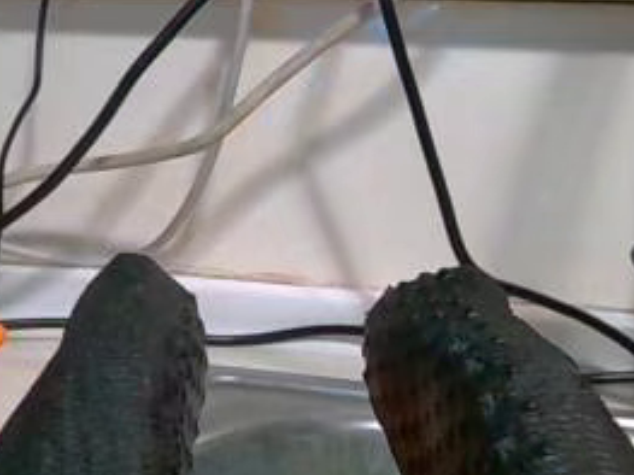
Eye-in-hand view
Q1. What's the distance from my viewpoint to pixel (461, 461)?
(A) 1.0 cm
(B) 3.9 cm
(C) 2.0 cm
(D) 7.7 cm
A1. D

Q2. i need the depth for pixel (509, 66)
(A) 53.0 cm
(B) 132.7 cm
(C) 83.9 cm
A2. A

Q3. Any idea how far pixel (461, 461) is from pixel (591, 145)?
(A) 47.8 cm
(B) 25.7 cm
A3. A

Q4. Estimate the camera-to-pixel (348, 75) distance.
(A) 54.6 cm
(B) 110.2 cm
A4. A

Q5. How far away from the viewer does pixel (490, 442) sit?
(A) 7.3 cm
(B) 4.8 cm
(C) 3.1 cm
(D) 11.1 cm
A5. A

